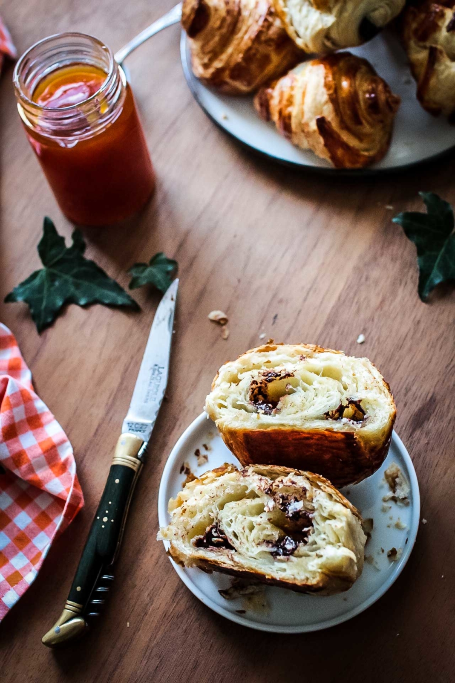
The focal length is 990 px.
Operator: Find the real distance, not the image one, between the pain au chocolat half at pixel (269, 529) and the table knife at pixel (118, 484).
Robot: 9.7cm
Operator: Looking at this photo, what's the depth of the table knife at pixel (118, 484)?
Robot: 51.1cm
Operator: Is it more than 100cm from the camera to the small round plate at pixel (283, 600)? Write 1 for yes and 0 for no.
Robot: 0
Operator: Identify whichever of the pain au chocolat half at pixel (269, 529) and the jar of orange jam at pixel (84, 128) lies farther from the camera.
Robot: the jar of orange jam
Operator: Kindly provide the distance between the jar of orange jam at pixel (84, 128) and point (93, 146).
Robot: 1.4cm
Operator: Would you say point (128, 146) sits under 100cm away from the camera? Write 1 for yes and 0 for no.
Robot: 1
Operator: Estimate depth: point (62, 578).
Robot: 51.0cm
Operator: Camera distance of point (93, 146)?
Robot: 54.4cm
